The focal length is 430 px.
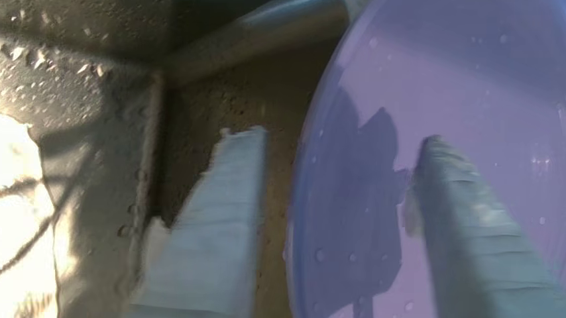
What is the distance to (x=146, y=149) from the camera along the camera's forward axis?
34.8cm

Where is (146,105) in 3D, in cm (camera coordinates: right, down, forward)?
(-10.9, -4.3, 34.8)

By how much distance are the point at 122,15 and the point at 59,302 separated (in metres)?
0.217

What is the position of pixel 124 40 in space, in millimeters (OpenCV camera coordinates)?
(-107, -81, 297)

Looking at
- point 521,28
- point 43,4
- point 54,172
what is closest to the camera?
point 521,28

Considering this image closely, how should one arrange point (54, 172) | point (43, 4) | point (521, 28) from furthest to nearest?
point (54, 172) → point (43, 4) → point (521, 28)

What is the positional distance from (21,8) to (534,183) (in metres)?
0.295

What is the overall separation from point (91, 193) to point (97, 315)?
0.321 ft

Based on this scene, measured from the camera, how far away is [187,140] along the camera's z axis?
0.316 m

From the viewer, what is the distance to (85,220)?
330 mm

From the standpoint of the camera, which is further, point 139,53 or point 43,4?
point 139,53

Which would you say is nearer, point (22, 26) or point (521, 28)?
point (521, 28)

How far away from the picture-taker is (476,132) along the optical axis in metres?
0.171

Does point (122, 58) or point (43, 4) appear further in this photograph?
point (122, 58)

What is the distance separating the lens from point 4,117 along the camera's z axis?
30.1cm

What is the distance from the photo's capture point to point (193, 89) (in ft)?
1.049

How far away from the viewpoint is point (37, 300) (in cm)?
31.7

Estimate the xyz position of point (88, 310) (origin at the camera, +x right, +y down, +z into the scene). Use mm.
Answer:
(-151, 118, 335)

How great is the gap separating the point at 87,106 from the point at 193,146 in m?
0.090

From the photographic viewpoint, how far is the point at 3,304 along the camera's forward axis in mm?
306

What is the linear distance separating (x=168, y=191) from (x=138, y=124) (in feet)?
0.199

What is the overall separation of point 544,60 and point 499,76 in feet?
0.085

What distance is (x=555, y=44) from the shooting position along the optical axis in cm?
17.7
